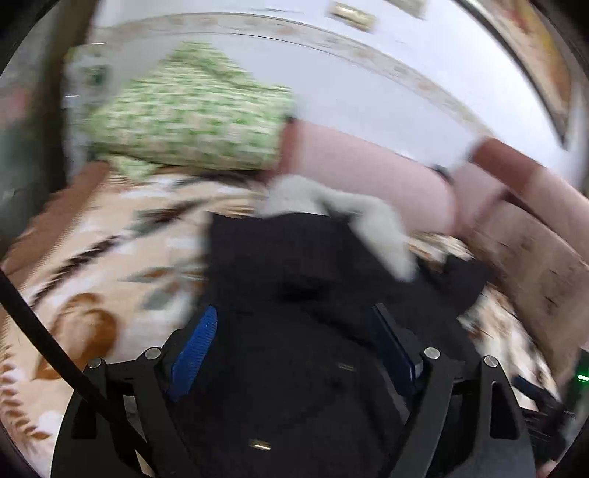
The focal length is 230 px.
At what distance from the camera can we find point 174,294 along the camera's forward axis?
27.8 centimetres

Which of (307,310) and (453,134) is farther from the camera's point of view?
(453,134)

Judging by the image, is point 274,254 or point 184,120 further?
point 184,120

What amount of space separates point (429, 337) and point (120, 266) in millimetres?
527

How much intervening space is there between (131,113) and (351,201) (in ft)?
1.963

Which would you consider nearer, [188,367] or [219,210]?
[188,367]

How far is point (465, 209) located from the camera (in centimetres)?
77.0

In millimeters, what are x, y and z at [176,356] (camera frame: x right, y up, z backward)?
(-43, -41, -69)

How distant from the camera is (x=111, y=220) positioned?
34.2 cm

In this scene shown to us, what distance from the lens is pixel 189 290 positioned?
0.960 ft

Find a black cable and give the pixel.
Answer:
[44, 338]

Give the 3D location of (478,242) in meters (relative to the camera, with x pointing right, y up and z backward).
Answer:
(0.766, 0.013, -0.707)

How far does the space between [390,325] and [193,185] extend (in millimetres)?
525

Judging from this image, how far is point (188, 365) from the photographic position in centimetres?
7.4

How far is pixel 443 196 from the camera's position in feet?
2.397

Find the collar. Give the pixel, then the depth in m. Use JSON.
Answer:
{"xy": [368, 221], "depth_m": 0.489}

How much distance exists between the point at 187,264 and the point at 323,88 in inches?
29.54

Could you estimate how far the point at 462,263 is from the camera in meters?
0.524

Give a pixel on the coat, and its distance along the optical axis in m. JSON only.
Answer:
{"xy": [313, 276], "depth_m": 0.277}

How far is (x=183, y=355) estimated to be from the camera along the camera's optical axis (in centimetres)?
7.2
